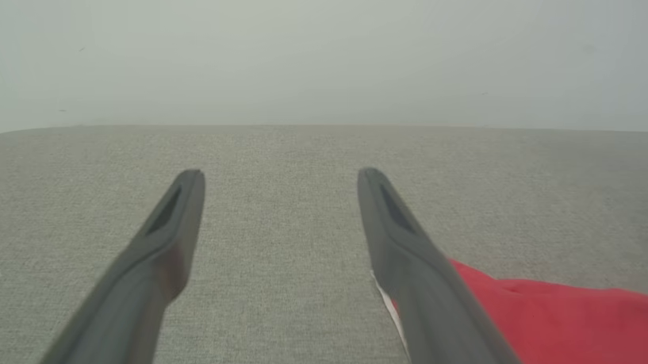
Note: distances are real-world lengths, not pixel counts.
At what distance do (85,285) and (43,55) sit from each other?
0.547 metres

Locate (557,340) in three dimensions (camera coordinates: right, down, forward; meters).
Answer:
(0.128, 0.088, 0.227)

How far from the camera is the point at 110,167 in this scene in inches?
14.97

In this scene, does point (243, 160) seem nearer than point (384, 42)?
Yes

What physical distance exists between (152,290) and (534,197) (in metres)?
0.378

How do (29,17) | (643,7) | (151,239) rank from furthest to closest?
1. (643,7)
2. (29,17)
3. (151,239)

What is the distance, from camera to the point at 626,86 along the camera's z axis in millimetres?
732

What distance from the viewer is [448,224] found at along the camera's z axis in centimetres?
33.3

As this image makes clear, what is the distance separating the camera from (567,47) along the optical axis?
0.677 metres

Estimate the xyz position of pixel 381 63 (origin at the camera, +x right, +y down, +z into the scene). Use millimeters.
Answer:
(98, -205, 661)

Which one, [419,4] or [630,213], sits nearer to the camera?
[630,213]

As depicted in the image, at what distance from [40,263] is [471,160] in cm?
40.8

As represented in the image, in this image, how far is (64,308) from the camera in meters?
0.243

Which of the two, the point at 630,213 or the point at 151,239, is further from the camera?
the point at 630,213

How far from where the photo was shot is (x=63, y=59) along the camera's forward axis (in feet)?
2.007

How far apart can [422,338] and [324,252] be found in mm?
229

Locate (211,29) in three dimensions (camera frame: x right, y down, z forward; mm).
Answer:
(-184, -249, 604)

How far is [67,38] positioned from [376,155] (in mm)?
550

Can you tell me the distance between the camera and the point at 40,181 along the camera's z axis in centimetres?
35.6

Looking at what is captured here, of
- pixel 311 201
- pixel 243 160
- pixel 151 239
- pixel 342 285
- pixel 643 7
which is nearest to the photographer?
pixel 151 239

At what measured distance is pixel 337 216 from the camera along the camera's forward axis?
332 millimetres

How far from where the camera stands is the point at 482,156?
0.439m

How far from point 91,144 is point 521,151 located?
493 mm
